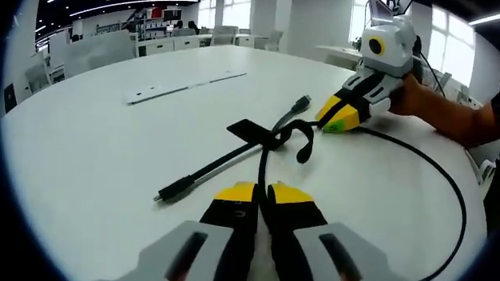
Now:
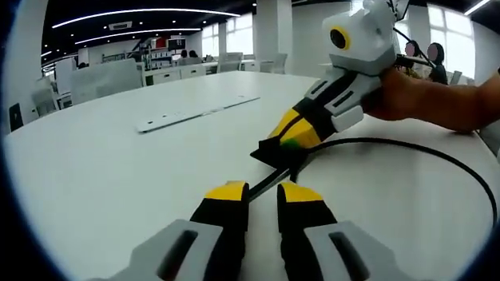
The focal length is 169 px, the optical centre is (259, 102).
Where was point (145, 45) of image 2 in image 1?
[141, 15]
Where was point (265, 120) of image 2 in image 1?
[250, 96]
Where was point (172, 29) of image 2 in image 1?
[169, 0]
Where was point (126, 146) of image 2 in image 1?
[115, 118]
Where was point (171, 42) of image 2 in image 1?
[167, 13]
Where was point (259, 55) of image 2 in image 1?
[255, 30]
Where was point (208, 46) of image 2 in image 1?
[204, 18]
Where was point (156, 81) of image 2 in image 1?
[149, 52]
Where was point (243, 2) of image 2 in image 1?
out of view
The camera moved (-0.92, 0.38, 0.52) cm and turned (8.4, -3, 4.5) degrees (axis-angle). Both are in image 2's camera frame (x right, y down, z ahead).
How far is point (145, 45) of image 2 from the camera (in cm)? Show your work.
Same point in image 1: (141, 15)
Lens distortion: too large to triangulate
Estimated depth ≈ 477.2 cm
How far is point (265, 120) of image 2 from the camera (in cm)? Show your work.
Same point in image 1: (250, 96)
Lens distortion: small
With the camera's turn undone = (250, 96) rotated by (-8.4, 3, -4.5) degrees = (259, 121)
Disparity in x = 259 - 265 = -6 px, too small to triangulate
Estimated depth ≈ 27.4 cm
